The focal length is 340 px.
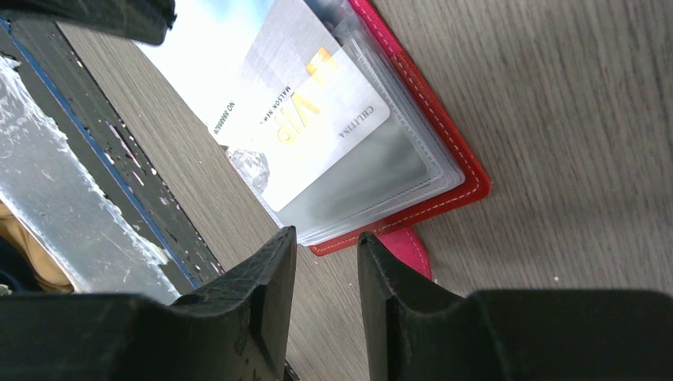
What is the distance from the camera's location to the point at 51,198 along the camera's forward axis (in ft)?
1.366

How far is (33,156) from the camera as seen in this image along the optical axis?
36.4cm

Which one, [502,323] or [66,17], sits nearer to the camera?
[502,323]

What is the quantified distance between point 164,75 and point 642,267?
209mm

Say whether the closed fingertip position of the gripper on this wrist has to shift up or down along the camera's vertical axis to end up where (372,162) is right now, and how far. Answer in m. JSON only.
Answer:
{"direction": "up", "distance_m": 0.030}

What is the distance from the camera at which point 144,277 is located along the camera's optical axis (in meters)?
0.385

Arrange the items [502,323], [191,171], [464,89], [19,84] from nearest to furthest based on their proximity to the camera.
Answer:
[502,323]
[464,89]
[191,171]
[19,84]

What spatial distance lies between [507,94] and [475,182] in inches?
1.20

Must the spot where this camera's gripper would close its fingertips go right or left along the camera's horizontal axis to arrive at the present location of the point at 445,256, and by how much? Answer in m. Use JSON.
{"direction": "right", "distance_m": 0.052}

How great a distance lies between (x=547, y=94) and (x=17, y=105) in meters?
0.411

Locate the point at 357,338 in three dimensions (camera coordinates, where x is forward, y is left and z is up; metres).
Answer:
(0.223, -0.016, -0.094)

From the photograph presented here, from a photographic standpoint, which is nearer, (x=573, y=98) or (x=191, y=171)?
(x=573, y=98)

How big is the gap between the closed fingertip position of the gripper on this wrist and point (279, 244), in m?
0.032

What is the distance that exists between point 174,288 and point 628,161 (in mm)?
366

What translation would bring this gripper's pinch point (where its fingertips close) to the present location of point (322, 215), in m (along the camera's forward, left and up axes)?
(0.004, 0.001, 0.009)

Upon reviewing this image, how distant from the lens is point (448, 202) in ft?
0.413

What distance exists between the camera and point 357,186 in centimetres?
13.4

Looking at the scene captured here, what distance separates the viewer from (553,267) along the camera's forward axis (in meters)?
0.125

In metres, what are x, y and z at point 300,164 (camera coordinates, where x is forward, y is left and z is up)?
(0.145, 0.013, 0.013)

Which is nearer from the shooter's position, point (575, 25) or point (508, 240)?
point (575, 25)

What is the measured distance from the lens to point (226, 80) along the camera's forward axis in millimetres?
146

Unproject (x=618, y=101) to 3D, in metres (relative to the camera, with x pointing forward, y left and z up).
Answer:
(0.090, -0.076, 0.025)

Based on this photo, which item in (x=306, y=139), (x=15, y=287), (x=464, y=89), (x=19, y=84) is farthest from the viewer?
(x=15, y=287)

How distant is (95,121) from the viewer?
253mm

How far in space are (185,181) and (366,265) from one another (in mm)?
166

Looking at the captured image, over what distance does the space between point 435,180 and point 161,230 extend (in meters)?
0.259

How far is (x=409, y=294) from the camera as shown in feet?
0.256
